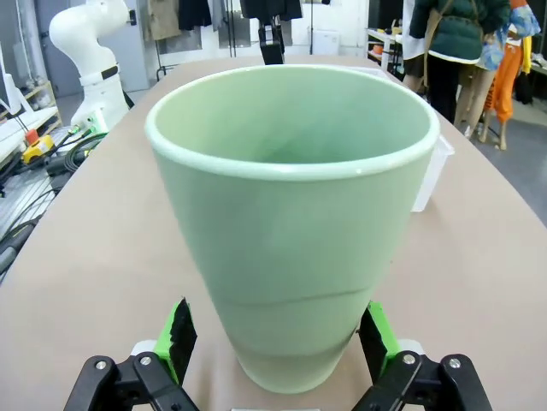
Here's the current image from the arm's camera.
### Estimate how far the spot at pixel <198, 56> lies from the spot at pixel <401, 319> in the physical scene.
~165.7 inches

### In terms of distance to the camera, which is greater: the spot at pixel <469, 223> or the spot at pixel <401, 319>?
The more distant is the spot at pixel <469, 223>.

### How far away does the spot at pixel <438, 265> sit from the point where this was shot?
It's roughly 9.3 inches from the lens.

